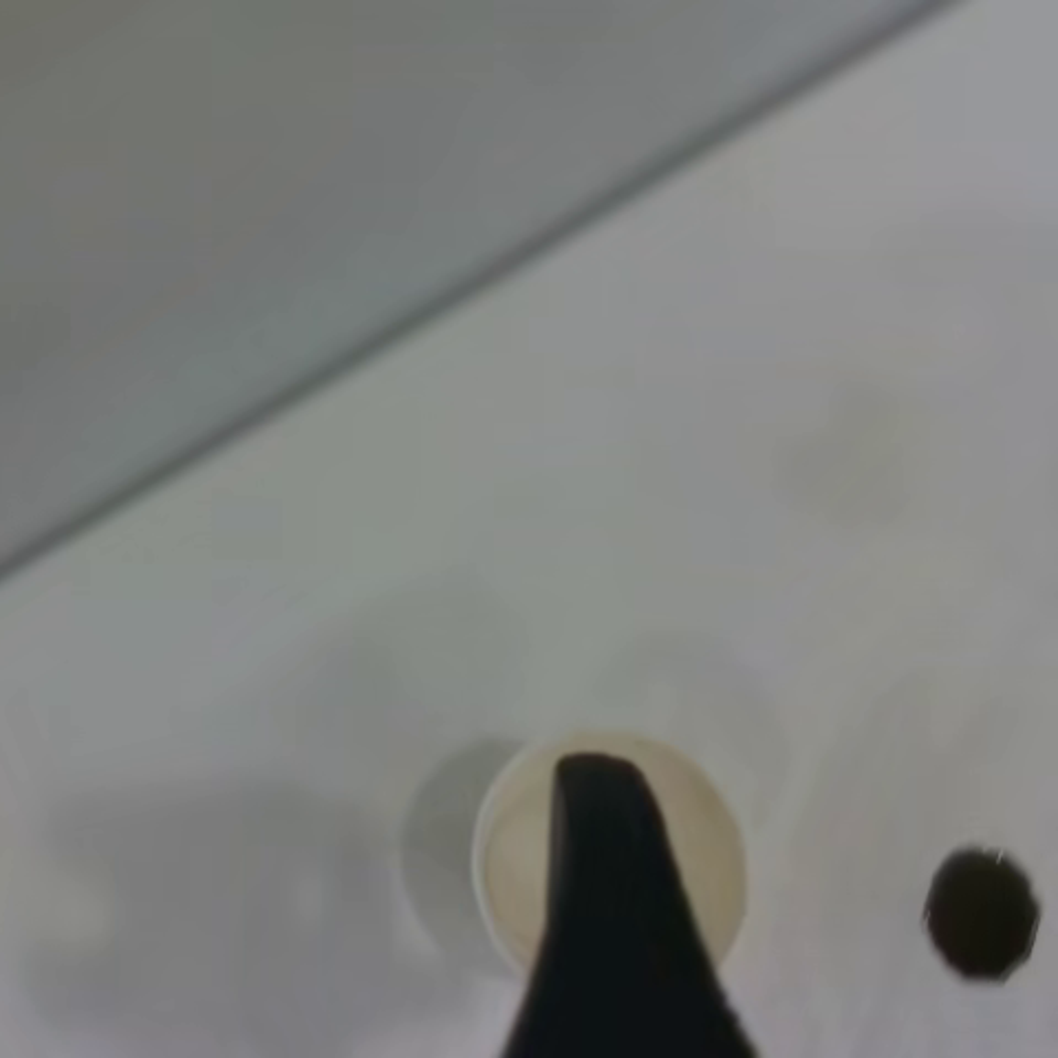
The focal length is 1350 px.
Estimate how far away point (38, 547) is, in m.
0.560
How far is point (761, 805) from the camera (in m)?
0.543
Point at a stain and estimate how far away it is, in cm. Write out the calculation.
Location: (979, 909)
Edges: (964, 976), (998, 851)
Size in pixels = sqrt((998 - 964)^2 + (976 - 851)^2) = 130 px
Real size ≈ 5.1 cm
Depth = focal length * real size / size in pixels = 1350 * 5.1 / 130 = 53.0 cm
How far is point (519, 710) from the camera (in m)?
0.549
